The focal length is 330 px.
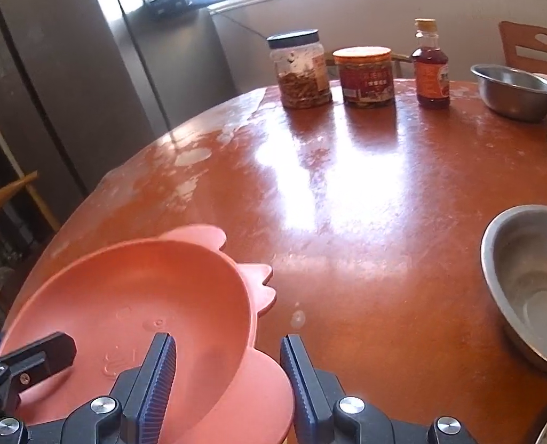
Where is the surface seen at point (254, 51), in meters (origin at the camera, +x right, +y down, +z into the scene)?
(-0.063, -0.756, 1.319)

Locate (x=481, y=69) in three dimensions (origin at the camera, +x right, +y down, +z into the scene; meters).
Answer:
(0.384, -0.283, 0.464)

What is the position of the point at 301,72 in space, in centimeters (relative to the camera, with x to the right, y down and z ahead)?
(5.5, -26.4, 53.8)

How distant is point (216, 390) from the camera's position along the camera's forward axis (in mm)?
118

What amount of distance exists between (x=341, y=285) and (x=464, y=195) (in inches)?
6.83

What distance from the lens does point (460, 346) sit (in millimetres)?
177

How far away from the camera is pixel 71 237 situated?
0.384 m

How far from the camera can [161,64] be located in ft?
3.074

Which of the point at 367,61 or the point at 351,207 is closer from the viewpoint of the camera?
the point at 351,207

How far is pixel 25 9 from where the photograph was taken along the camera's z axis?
0.687 meters

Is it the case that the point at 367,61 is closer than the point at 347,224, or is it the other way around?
the point at 347,224

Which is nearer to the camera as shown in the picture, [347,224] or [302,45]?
[347,224]

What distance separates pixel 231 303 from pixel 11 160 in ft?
5.448

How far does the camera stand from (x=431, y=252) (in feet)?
0.809

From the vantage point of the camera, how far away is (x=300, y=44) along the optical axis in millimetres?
510

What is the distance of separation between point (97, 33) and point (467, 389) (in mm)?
1056

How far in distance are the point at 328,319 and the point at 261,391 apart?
0.427 ft

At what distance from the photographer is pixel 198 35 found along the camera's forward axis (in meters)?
1.132

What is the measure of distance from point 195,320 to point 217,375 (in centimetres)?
3.3

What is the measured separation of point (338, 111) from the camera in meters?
0.536

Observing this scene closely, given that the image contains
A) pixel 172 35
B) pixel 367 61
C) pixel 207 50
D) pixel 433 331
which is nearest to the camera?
pixel 433 331

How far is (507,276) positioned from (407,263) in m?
0.083

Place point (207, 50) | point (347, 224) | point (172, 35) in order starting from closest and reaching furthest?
1. point (347, 224)
2. point (172, 35)
3. point (207, 50)
